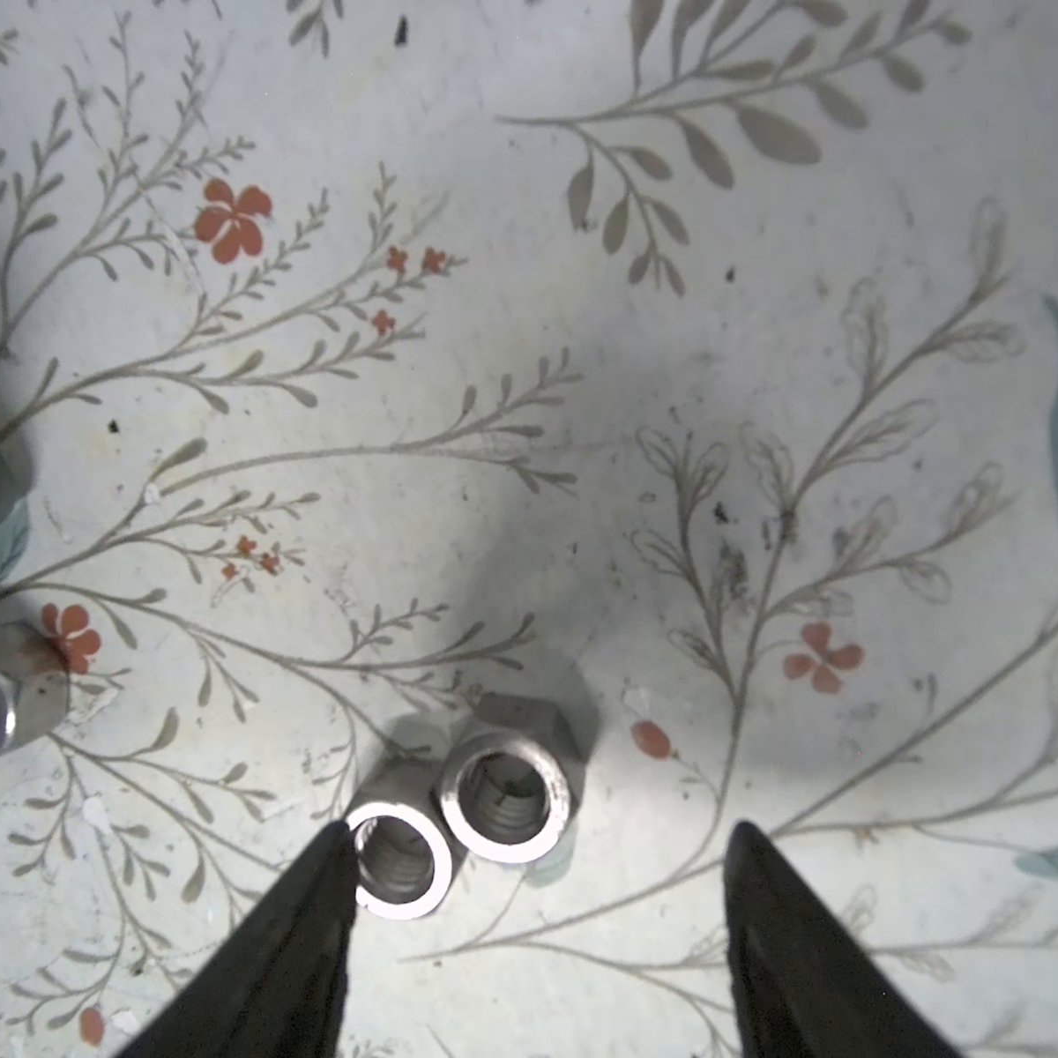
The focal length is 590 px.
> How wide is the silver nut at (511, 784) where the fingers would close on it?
23 millimetres
